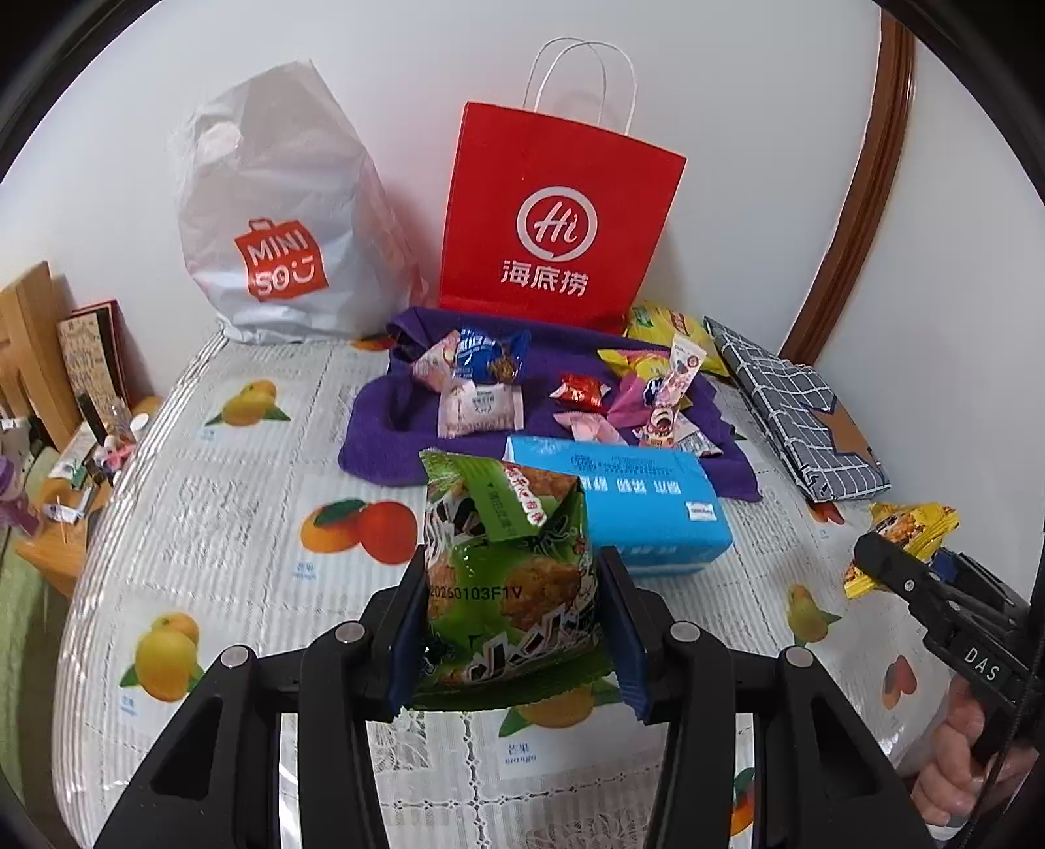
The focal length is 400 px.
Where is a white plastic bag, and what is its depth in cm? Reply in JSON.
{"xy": [281, 236], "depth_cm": 29.4}
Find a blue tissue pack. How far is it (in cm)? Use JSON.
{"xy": [627, 502], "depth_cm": 24.7}
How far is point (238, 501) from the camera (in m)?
0.250
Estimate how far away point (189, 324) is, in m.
0.461
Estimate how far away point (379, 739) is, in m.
0.166
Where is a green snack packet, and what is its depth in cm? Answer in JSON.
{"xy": [506, 575], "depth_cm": 8.5}
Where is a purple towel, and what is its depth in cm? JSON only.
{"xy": [392, 432], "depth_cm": 28.0}
